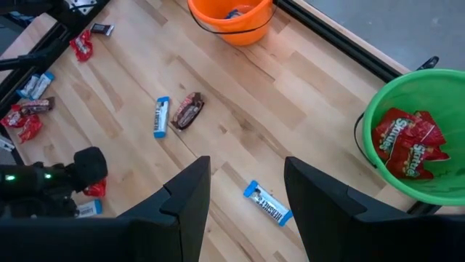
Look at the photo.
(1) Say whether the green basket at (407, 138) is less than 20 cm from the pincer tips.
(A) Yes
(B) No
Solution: (B)
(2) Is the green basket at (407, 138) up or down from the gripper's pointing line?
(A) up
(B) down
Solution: (B)
